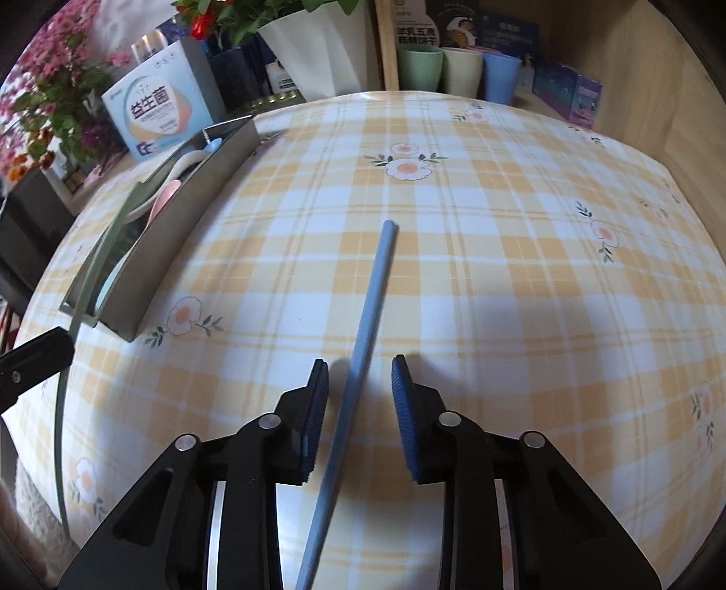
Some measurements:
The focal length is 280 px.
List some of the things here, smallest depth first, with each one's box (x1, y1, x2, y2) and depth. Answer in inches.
1. blue straw: [296, 220, 397, 590], 5.8 in
2. gray rectangular tray: [60, 117, 260, 342], 6.7 in
3. pink spoon: [146, 179, 182, 228], 8.2 in
4. white spoon: [124, 150, 210, 224], 9.6 in

